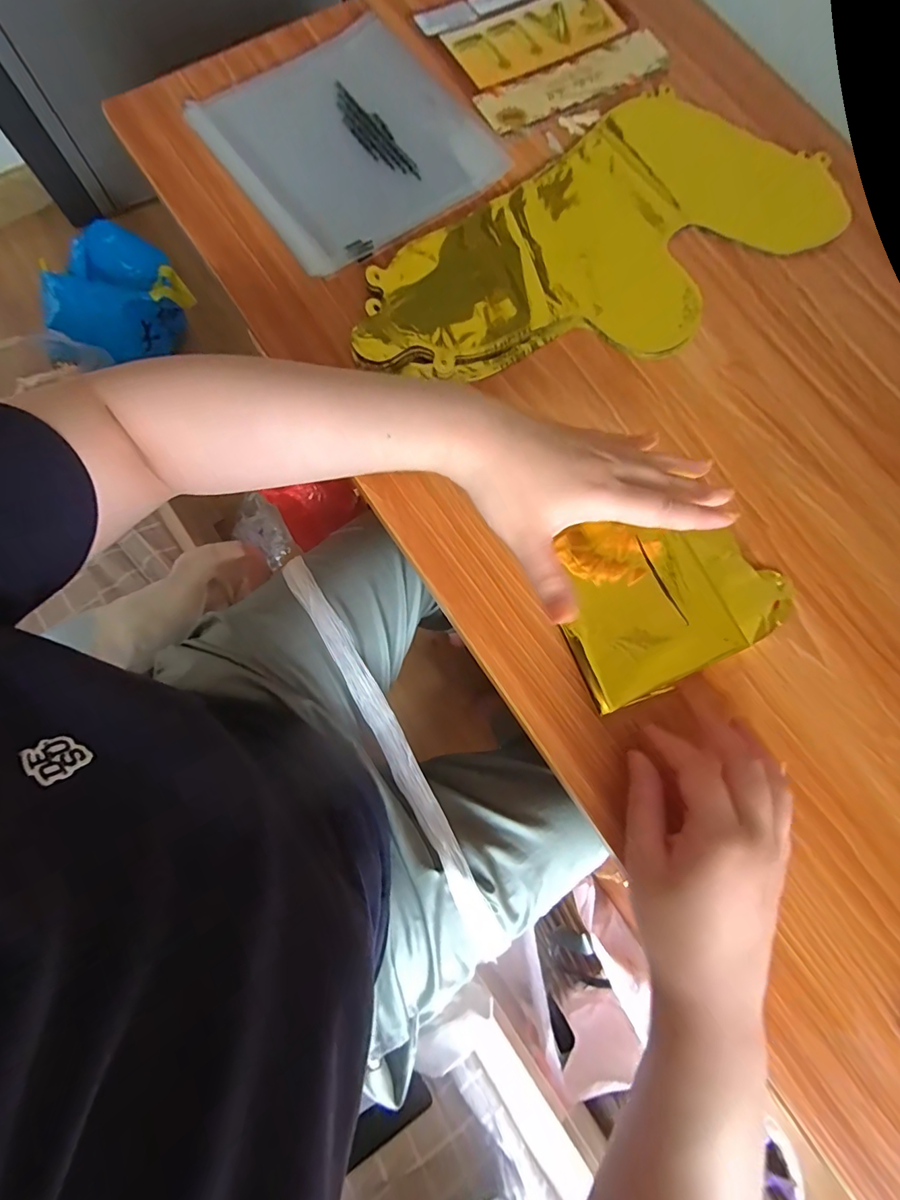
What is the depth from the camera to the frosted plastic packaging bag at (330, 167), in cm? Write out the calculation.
Opposite edges: (254, 204), (453, 94)
True size across the line of sight ~ 19.5 cm
Size in the image = sqrt((453 - 254)**2 + (204 - 94)**2) = 227 px
Focal length ~ 470 px
Depth = focal length * true size / size in the image = 470 * 19.5 / 227 = 40.4 cm
